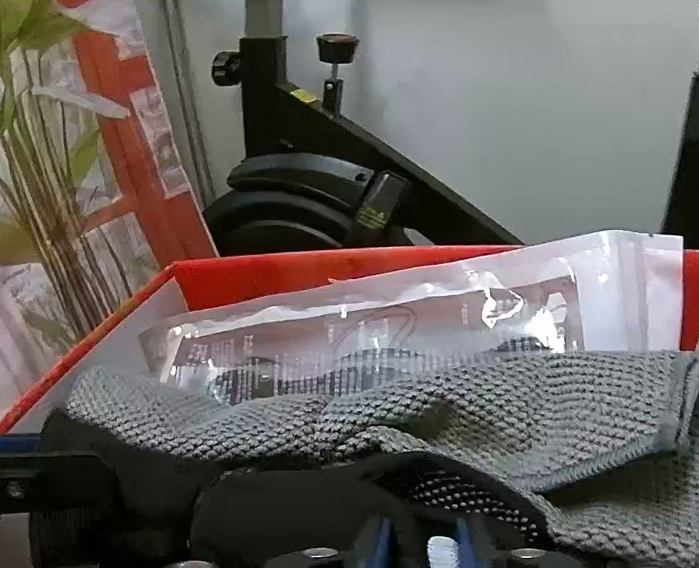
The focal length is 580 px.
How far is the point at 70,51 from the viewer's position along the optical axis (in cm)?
57.0

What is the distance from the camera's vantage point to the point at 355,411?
21.6cm

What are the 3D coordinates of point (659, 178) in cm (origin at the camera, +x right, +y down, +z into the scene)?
(50.0, -19.4, 85.4)

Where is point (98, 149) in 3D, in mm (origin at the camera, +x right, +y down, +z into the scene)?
(-289, -163, 617)

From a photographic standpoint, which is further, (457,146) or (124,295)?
(457,146)

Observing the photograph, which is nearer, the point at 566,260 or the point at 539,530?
the point at 539,530

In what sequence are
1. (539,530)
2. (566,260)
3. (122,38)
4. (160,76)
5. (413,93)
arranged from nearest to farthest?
(539,530), (566,260), (122,38), (413,93), (160,76)

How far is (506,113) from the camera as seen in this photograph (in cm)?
92.8

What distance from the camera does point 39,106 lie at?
1.775 feet

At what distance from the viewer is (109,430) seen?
8.88 inches

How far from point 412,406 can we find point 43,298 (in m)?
0.493

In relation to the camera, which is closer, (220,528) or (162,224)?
(220,528)

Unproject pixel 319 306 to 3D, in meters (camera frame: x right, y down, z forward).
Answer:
(-0.015, 0.011, 0.288)

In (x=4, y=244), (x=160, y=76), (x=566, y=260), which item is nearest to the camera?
(x=566, y=260)

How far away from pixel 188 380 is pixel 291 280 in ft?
0.256

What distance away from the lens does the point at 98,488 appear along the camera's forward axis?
0.611 ft

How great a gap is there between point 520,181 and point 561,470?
868 millimetres

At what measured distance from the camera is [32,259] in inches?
21.47

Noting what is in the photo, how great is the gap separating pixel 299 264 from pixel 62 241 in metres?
0.397

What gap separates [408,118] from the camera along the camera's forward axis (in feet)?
3.320

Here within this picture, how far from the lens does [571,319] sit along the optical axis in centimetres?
22.2

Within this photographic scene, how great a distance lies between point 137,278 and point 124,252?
0.120ft

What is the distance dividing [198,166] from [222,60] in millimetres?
388
